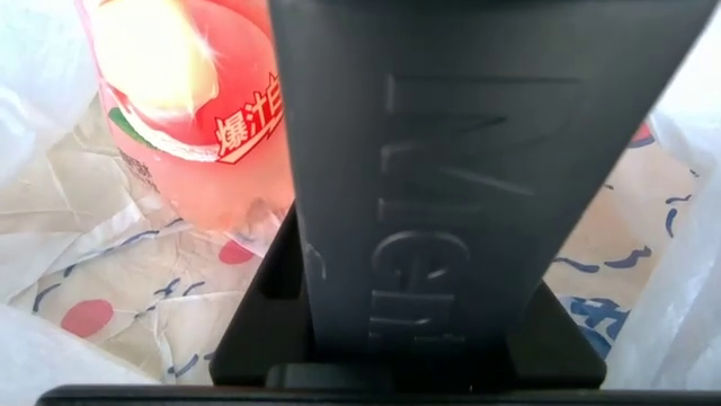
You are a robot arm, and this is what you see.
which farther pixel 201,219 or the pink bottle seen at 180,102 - pixel 201,219
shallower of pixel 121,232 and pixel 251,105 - pixel 251,105
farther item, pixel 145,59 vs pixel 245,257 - pixel 245,257
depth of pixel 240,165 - 11.3 centimetres
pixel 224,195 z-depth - 11.9 centimetres
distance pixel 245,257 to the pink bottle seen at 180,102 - 5.3 centimetres
